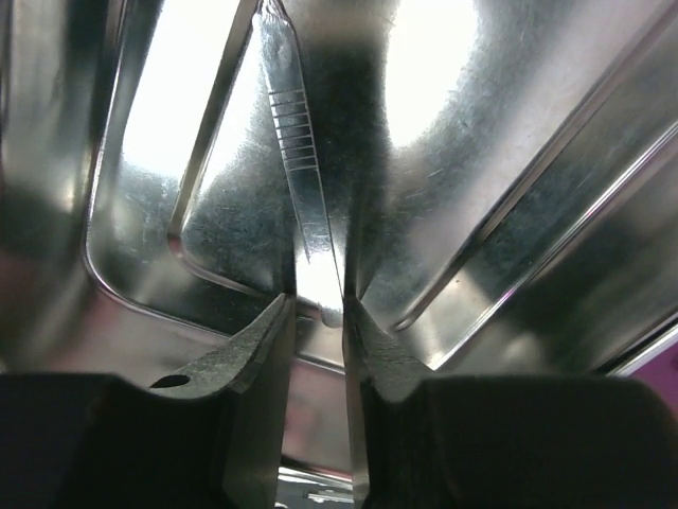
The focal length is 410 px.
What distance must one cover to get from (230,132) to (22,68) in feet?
0.161

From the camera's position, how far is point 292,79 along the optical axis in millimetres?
104

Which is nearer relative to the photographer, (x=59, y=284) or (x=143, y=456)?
(x=143, y=456)

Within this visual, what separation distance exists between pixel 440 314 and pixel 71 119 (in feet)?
0.439

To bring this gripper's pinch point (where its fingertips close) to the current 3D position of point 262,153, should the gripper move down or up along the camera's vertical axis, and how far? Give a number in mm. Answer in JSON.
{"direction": "up", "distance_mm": 47}

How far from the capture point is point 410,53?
103 mm

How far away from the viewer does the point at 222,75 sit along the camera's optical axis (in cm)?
10.3

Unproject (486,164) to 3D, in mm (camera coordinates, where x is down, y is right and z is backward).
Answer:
(-26, 45, -122)

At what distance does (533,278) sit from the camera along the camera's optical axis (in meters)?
0.147

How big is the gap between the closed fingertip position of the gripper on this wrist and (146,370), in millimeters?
72

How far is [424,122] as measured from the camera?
11.4cm

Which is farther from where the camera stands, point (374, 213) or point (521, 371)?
point (521, 371)

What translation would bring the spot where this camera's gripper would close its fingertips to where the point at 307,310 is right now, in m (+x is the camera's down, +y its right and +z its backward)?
(0.002, -0.004, -0.003)

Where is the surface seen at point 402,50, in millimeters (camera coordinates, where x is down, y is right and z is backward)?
(-50, 16, -102)

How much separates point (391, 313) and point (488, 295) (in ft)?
0.120

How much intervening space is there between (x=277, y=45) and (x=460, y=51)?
4.6cm

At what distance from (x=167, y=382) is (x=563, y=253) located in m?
0.130

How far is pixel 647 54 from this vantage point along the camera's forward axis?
0.104 meters

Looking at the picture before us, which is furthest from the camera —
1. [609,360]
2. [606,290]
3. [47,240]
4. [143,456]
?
[609,360]

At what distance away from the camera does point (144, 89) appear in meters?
0.104

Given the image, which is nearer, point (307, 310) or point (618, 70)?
point (618, 70)

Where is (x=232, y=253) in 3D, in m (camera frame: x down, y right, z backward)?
(0.001, -0.034, -0.136)

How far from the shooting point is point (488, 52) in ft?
0.340

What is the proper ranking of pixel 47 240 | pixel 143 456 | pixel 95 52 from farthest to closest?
pixel 47 240 > pixel 95 52 > pixel 143 456

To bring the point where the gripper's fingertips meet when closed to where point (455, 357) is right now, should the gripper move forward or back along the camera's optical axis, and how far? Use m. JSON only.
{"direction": "forward", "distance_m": 0.022}

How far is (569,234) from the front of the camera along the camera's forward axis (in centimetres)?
13.7
